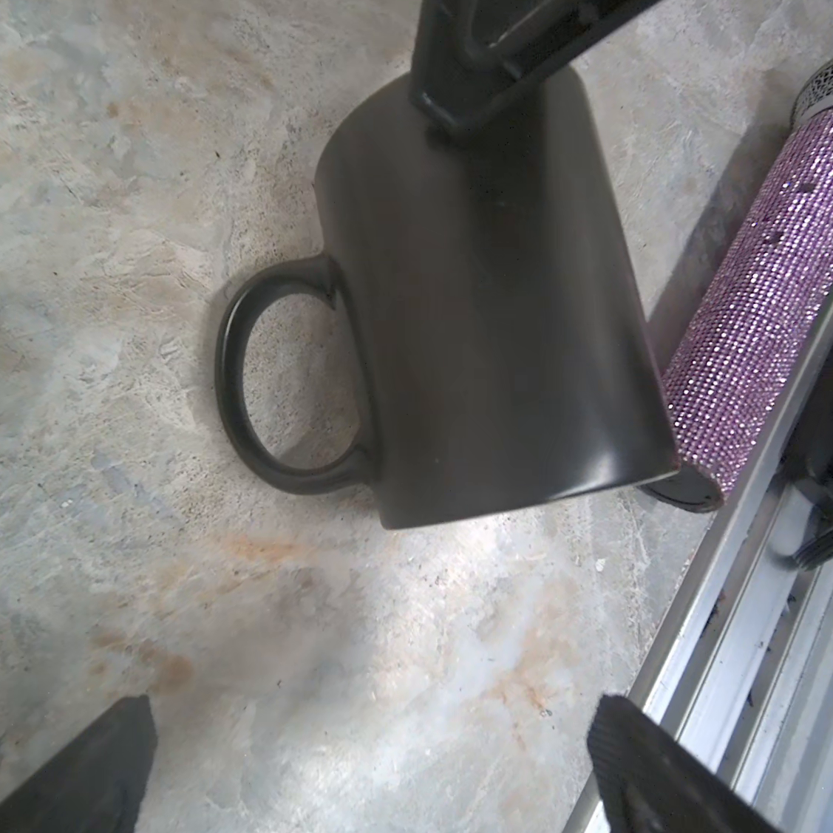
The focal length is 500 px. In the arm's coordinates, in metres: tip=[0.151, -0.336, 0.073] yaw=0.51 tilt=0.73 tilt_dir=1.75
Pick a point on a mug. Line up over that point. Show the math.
Mug: pixel (473, 262)
Going straight down, the gripper lands at: (320, 646)
Gap right in the image ~ 0.027 m
Gap up in the image ~ 0.094 m
Image right, in the arm's axes = (cos(yaw), sin(yaw)) = (cos(0.51), sin(0.51)) = (0.873, 0.488)
Image up, in the arm's axes = (-sin(yaw), cos(yaw)) = (-0.488, 0.873)
Move = gap right * image right + gap up * image up = 0.027 * (0.873, 0.488) + 0.094 * (-0.488, 0.873) = (-0.022, 0.095) m
New position = tip + move = (0.151, -0.336) + (-0.022, 0.095) = (0.129, -0.241) m
Distance to move = sqrt((-0.022)**2 + 0.095**2) = 0.098 m
Already lined up (within 0.02 m)? 0.098 >= 0.02, so no
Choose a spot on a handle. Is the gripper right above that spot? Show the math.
Handle: pixel (310, 274)
Going straight down, the gripper lands at: (320, 646)
Gap right in the image ~ -0.007 m
Gap up in the image ~ 0.112 m
Image right, in the arm's axes = (cos(yaw), sin(yaw)) = (cos(0.51), sin(0.51)) = (0.873, 0.488)
Image up, in the arm's axes = (-sin(yaw), cos(yaw)) = (-0.488, 0.873)
Move = gap right * image right + gap up * image up = -0.007 * (0.873, 0.488) + 0.112 * (-0.488, 0.873) = (-0.061, 0.094) m
New position = tip + move = (0.151, -0.336) + (-0.061, 0.094) = (0.090, -0.242) m
Distance to move = sqrt((-0.061)**2 + 0.094**2) = 0.112 m
Lined up (within 0.02 m)? 0.112 >= 0.02, so no
